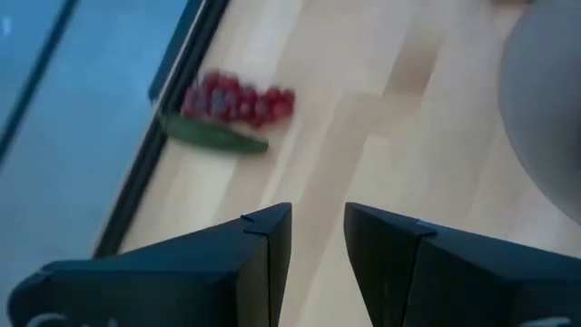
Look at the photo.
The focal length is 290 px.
> In this photo, does the surface at (339, 300) lie less than 55 cm from the point the shot was taken from?
yes
> distance from camera to the surface at (507, 78)? No need to be exact. Reply in plain English.
Depth: 36 cm.
> The surface at (447, 96) is how far from the camera? No need to be exact. Reply in plain English.
Approximately 36 cm.
> What's the length of the vector from the surface at (87, 181) to the surface at (339, 300)? No need to be exact. Reply in plain English.
I get 134 cm.
> Check if the surface at (87, 181) is closer to camera than the surface at (339, 172).
no
